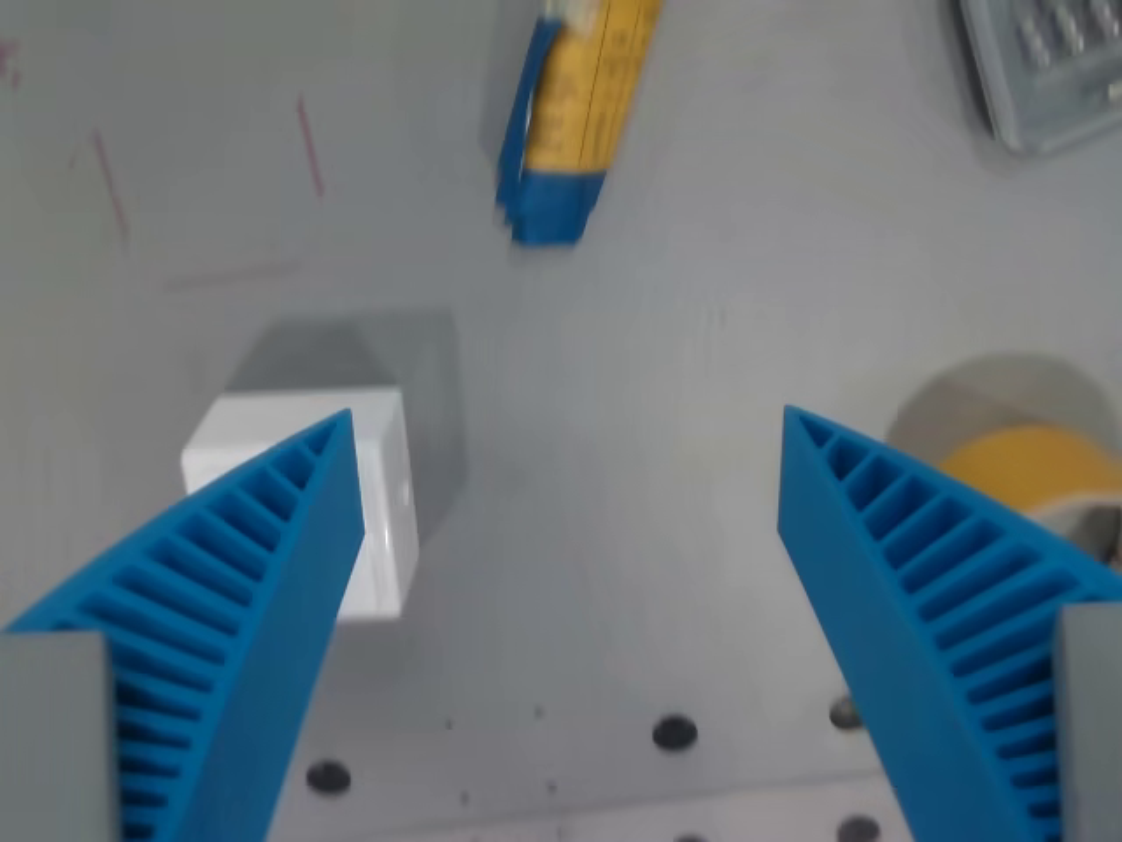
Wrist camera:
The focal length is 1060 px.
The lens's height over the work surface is 0.348 m.
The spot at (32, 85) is 0.000 m above the work surface.
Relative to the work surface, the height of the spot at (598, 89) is 0.027 m.
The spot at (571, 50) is 0.034 m above the work surface.
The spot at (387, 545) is 0.048 m above the work surface.
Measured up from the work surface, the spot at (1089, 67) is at 0.019 m.
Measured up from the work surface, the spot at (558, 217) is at 0.029 m.
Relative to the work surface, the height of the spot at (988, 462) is 0.018 m.
